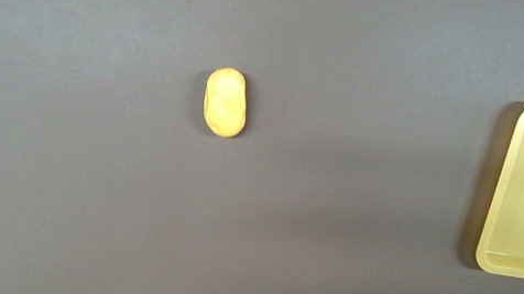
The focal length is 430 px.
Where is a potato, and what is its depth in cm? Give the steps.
Pixel: (227, 101)
Edges: (225, 67), (225, 137)
Span in pixels = 137 - 67 = 70 px
Physical span: about 9.2 cm
Distance = focal length * physical span / span in pixels = 430 * 9.2 / 70 = 56.5 cm
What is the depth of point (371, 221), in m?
0.654
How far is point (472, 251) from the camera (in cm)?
66.2
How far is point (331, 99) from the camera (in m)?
0.612
